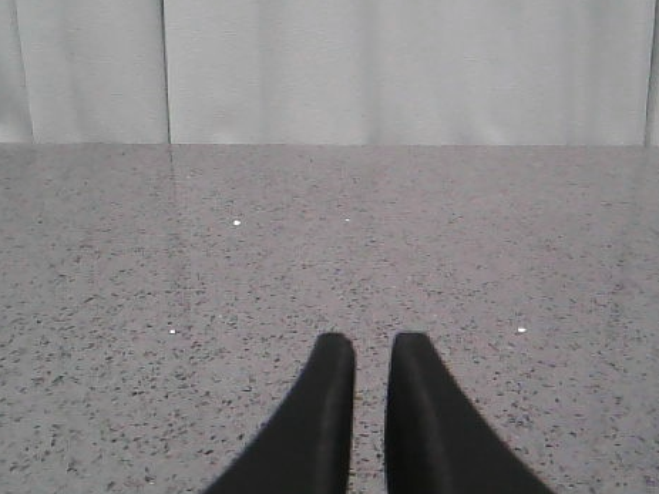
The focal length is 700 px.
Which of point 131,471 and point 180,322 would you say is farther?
point 180,322

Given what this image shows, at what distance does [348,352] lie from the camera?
10.5 centimetres

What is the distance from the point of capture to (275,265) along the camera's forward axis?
40.1cm

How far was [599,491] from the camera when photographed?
23.8 centimetres

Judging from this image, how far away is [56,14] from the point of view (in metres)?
0.56

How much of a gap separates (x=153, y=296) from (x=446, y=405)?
299mm

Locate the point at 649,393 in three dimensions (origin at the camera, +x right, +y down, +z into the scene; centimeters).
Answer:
(13.0, 5.9, 28.5)

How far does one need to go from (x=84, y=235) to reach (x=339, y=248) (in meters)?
0.16

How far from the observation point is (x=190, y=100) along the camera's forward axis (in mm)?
591

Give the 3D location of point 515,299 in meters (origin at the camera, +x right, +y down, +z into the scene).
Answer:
(0.096, 0.027, 0.360)

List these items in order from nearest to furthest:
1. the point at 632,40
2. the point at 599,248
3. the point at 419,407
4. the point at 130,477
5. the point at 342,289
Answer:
1. the point at 419,407
2. the point at 130,477
3. the point at 342,289
4. the point at 599,248
5. the point at 632,40

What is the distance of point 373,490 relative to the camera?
24.2cm

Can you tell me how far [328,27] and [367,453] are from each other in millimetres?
402

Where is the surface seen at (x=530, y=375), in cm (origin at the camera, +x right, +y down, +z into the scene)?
(8.5, 5.4, 29.9)

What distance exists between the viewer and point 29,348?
1.077 ft

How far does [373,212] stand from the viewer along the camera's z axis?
0.47m

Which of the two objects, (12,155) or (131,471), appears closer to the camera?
(131,471)

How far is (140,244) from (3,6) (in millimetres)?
263

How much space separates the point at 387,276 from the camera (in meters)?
0.39

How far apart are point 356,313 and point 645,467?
0.15 meters

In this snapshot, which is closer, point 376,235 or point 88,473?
point 88,473

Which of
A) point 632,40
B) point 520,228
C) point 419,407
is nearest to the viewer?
point 419,407
